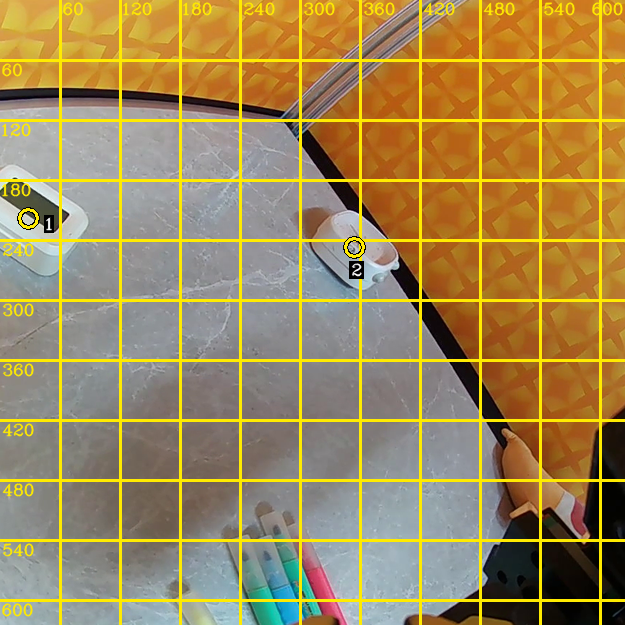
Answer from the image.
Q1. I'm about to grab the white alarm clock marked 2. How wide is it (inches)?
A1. 3.7

